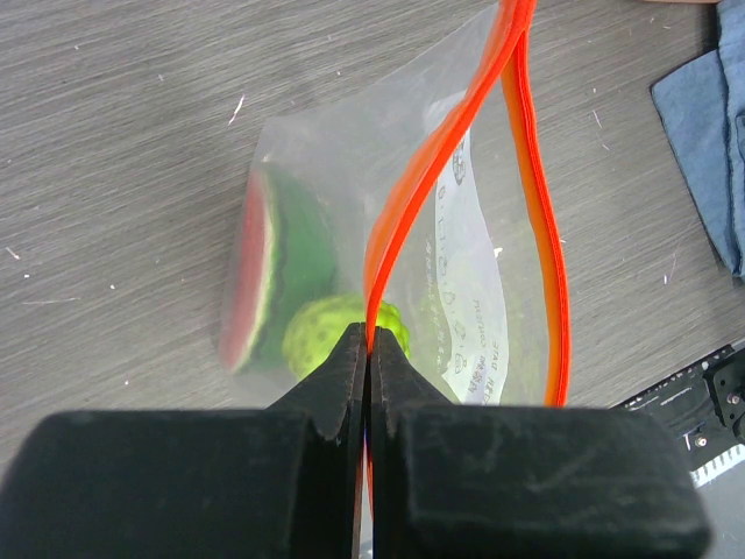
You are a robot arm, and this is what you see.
Question: need width of the watermelon slice located at [285, 270]
Answer in centimetres.
Answer: 7.6 cm

Question: How far from the watermelon slice located at [285, 270] is the bag located at [368, 198]? Answer in centimetres.
Answer: 8.8 cm

Question: What is the longest dimension of the watermelon slice located at [285, 270]? Answer in centimetres.
Answer: 14.5 cm

